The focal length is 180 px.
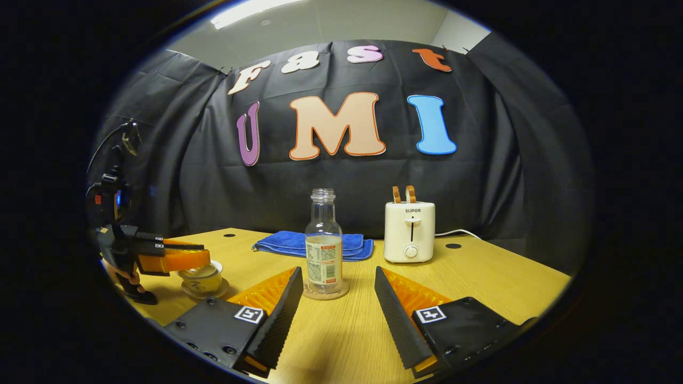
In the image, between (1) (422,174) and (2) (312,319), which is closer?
(2) (312,319)

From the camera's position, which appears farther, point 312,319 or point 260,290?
point 312,319

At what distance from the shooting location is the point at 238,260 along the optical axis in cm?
37.4

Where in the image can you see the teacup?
(201, 278)

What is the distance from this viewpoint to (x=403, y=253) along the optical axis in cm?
36.7

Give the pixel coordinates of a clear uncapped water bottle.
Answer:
(323,250)

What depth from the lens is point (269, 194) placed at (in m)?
0.710

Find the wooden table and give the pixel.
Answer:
[496, 272]

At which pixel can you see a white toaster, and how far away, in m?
(410,232), 0.366 m

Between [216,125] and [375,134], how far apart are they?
3.138ft

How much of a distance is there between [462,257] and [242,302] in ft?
1.608

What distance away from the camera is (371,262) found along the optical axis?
0.409 m

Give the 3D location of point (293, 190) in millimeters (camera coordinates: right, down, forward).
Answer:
(-200, -28, 684)

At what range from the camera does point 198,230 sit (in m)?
0.811

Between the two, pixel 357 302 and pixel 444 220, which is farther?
pixel 444 220

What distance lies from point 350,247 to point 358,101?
2.059 ft

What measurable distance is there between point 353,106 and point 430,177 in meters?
0.442

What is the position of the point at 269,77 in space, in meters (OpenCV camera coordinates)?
(-0.420, -0.785, 0.688)

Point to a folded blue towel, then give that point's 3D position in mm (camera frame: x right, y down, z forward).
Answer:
(285, 242), at (-181, 167, 509)

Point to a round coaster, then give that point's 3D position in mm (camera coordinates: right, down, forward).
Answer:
(325, 296), at (-28, 187, 239)

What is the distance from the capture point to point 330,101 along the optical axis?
0.628 metres

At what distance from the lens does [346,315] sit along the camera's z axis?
0.622ft

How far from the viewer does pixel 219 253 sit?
40.4cm
